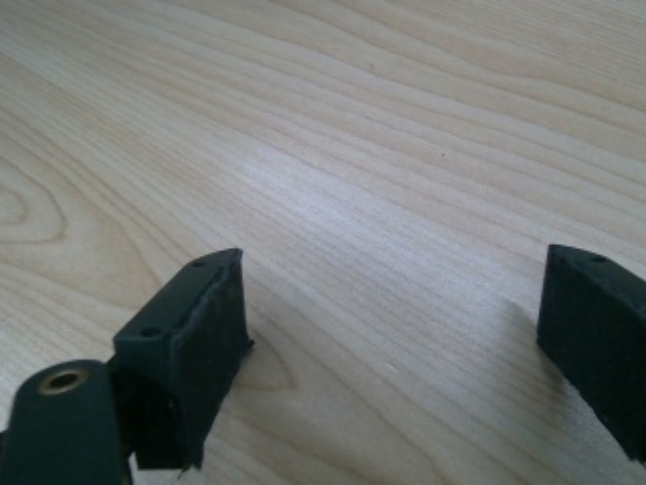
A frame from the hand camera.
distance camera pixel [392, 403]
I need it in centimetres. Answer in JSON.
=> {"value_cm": 10}
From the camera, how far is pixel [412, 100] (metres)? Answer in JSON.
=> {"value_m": 0.14}
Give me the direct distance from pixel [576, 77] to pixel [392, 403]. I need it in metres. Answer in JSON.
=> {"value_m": 0.13}
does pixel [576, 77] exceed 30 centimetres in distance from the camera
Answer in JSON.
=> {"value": false}
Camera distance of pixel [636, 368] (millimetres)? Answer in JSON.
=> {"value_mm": 60}
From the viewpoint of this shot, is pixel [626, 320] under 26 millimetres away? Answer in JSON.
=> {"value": false}
